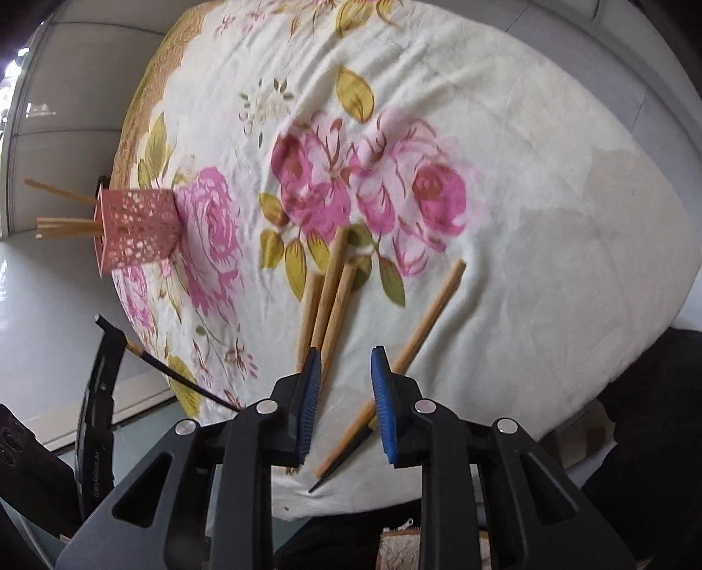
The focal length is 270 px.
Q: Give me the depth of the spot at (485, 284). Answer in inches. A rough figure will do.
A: about 5 inches
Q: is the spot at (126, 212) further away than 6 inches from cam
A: yes
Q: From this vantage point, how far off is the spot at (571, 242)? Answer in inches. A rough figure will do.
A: about 4 inches
